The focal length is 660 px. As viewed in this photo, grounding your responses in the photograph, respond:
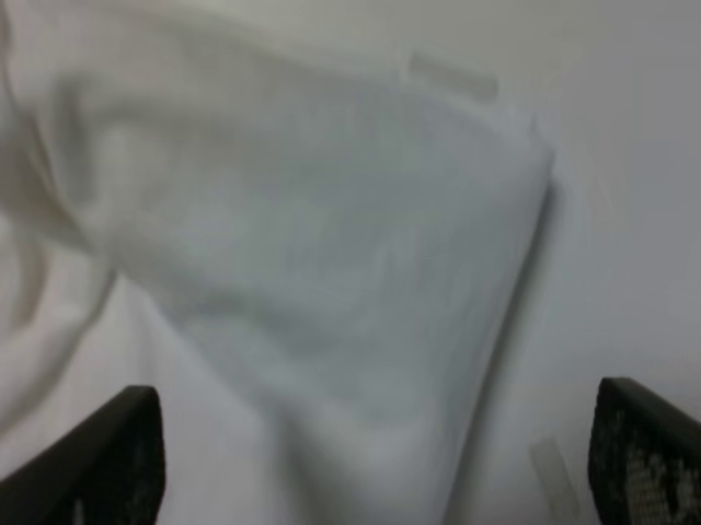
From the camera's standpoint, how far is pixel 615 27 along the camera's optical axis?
211mm

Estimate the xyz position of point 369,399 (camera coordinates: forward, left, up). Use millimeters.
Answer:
(209, -7, -42)

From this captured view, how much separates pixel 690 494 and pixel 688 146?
157mm

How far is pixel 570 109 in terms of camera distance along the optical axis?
21.0cm

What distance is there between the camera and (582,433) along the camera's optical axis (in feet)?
0.708

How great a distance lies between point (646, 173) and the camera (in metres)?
0.213

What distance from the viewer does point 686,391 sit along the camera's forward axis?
21.8cm

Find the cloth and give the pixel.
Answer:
(308,242)

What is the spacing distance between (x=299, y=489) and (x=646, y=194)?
5.71 inches

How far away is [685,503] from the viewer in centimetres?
8.9

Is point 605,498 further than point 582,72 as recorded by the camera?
No

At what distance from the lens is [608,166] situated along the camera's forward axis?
212mm

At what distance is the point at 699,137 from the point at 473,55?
0.256 ft

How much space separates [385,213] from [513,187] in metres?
0.042

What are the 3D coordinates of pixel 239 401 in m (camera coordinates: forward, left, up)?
(0.205, 0.034, -0.042)

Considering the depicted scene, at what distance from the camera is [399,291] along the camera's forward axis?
208 mm

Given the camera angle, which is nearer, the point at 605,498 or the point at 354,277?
the point at 605,498
